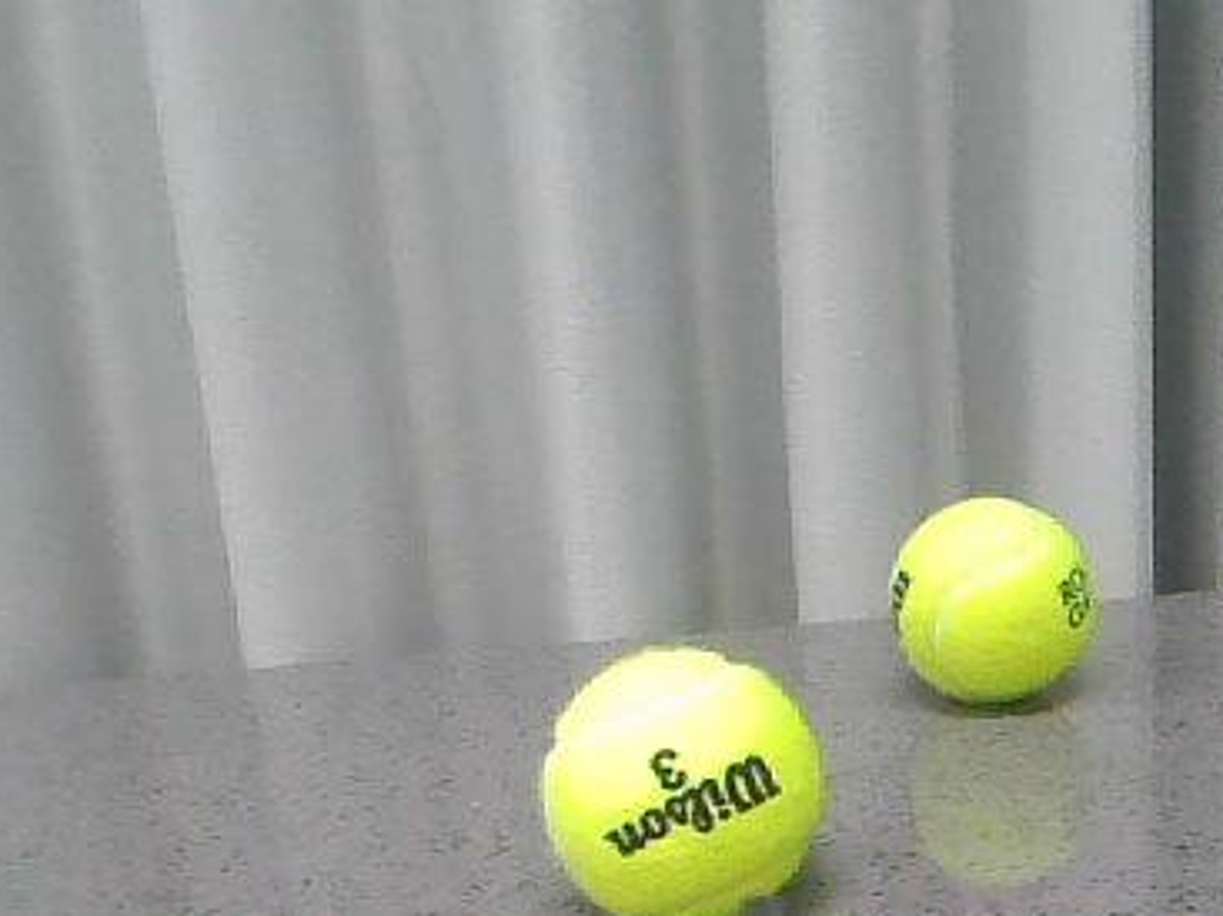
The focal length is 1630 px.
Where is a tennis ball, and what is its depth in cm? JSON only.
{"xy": [680, 767], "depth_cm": 37.2}
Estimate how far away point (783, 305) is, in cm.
64.5
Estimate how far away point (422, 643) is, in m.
0.692
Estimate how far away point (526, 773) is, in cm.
52.4
